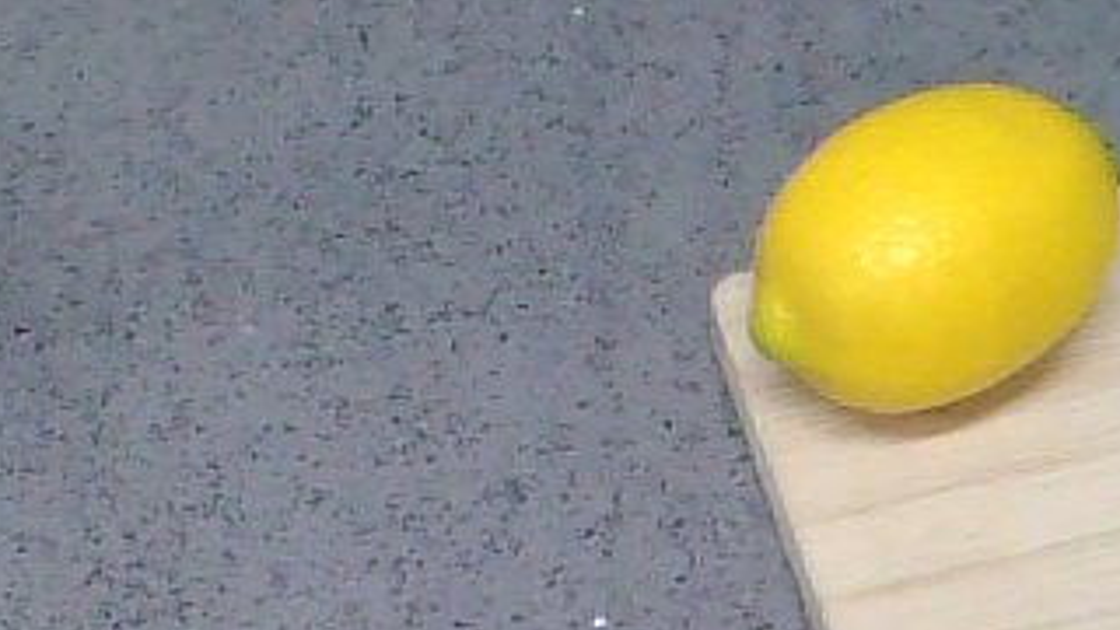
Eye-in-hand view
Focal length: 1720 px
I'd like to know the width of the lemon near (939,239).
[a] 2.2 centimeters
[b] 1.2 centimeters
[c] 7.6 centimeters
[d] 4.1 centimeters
c
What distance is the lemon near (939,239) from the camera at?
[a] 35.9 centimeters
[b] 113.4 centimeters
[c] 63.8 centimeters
a
